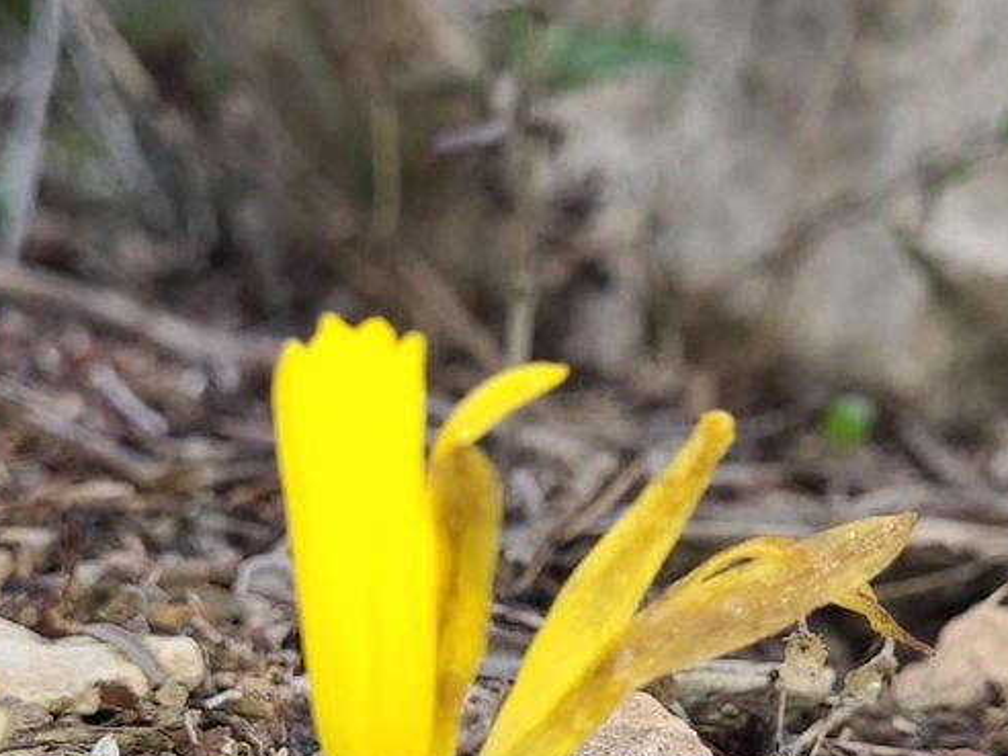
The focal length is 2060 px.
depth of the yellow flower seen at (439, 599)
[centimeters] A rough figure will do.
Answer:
Estimated at 18 centimeters.
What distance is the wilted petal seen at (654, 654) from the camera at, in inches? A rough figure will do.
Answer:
Estimated at 7 inches.
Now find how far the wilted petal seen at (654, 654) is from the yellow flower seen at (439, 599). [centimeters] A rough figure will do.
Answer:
Just about 2 centimeters.
